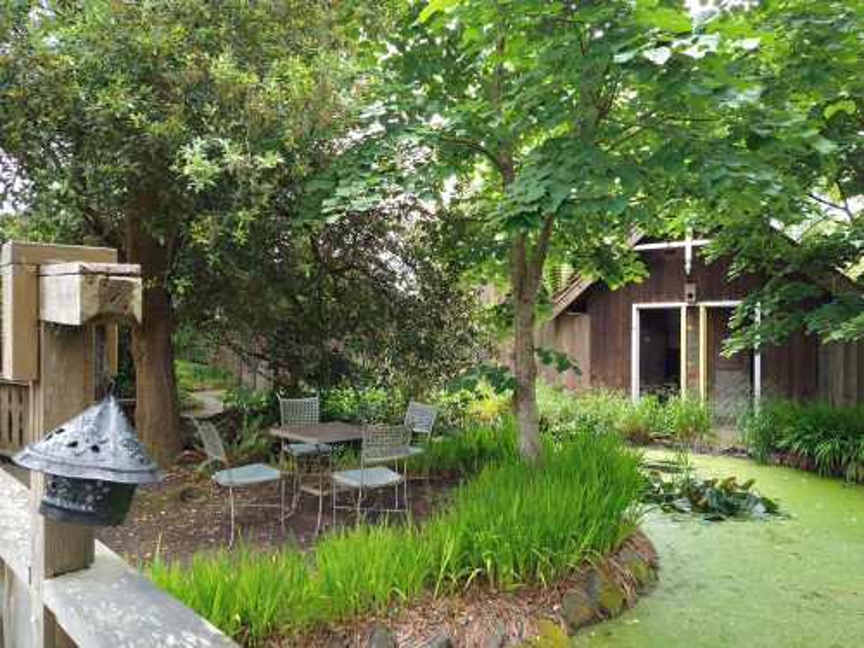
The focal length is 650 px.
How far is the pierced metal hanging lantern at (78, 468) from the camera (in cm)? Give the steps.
Opposite edges: (40, 510), (144, 445)
Physical size ≈ 25.3 cm
Size in pixels = sqrt((144 - 40)^2 + (510 - 445)^2) = 123 px
Distance = focal length * physical size / size in pixels = 650 * 25.3 / 123 = 133.7 cm
